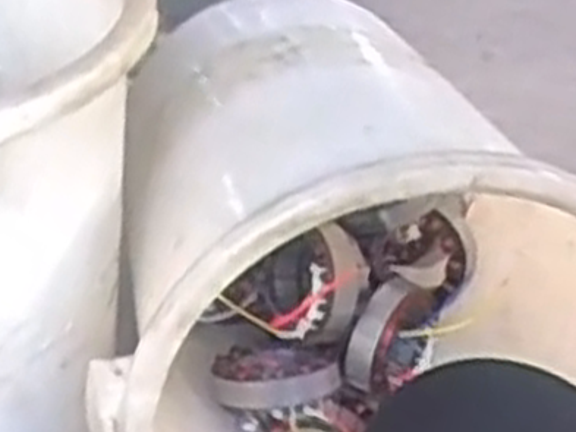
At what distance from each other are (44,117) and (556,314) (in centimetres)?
54.6

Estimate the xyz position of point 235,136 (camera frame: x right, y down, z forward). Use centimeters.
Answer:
(-4.5, -6.7, 99.3)

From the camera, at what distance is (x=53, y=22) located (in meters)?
0.972

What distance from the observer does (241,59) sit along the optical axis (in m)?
1.082

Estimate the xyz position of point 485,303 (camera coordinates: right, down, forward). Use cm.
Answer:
(18.0, 8.1, 111.4)

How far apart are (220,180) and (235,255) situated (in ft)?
0.687

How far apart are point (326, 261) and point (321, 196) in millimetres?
290

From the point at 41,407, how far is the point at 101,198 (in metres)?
0.167

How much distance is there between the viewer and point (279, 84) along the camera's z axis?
101.1 centimetres

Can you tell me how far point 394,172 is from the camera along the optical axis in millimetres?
772

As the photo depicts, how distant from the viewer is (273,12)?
118.2 centimetres

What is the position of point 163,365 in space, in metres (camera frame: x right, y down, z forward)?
(-0.086, 0.103, 0.809)

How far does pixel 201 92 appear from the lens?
106.5 centimetres

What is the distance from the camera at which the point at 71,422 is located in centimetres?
92.7

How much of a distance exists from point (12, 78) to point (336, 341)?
377mm

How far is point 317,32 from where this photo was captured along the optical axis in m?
1.119

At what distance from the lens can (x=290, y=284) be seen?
114.0 centimetres
